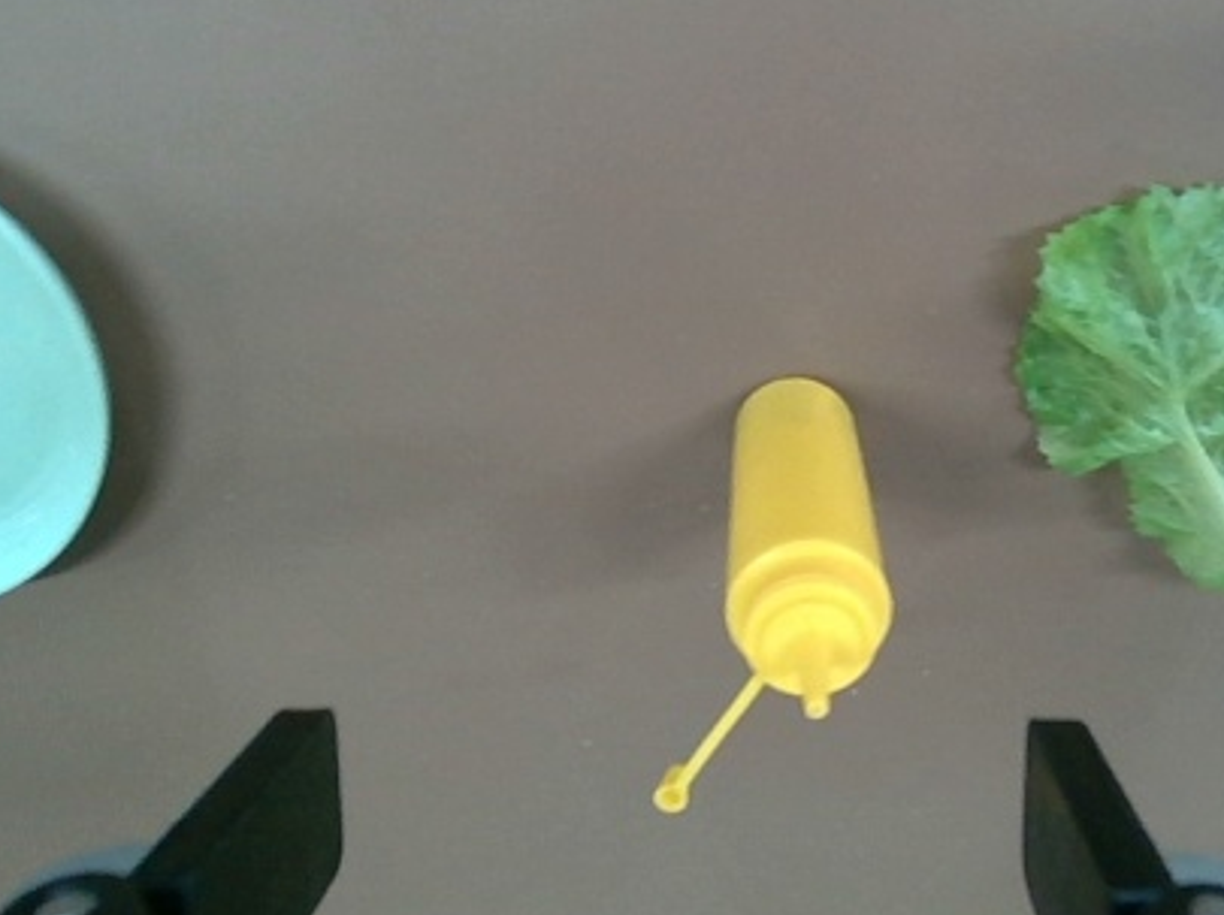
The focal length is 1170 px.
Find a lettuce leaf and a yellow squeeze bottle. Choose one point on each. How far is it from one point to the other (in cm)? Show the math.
Lettuce leaf: at (1168, 327), depth ~ 43.9 cm
Yellow squeeze bottle: at (811, 608), depth ~ 32.8 cm
Difference across the image ~ 15.8 cm
Depth difference = 43.9 - 32.8 = 11.1 cm
Straight-line distance = sqrt(difference across the image**2 + depth difference**2) = sqrt(15.8**2 + 11.1**2) = 19.3 cm
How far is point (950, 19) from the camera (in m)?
0.418
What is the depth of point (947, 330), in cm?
45.8
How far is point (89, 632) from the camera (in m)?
0.502
